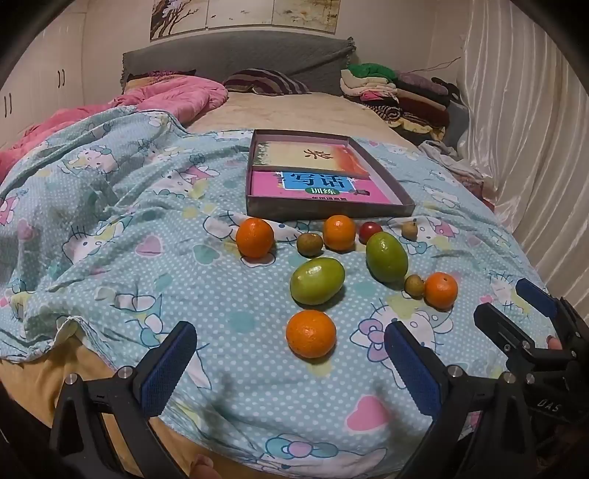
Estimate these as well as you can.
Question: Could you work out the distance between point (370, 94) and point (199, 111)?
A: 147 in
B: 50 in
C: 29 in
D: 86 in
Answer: B

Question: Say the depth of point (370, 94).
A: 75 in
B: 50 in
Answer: B

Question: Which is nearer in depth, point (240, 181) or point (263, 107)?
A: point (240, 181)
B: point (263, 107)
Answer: A

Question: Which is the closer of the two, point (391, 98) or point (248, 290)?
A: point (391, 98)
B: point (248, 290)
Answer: B

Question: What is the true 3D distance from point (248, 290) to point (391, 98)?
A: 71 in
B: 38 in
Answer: A

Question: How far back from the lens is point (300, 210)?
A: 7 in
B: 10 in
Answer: B

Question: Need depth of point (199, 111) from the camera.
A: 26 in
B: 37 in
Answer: A

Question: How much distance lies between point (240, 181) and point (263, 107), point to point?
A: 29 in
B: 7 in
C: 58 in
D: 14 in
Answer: A

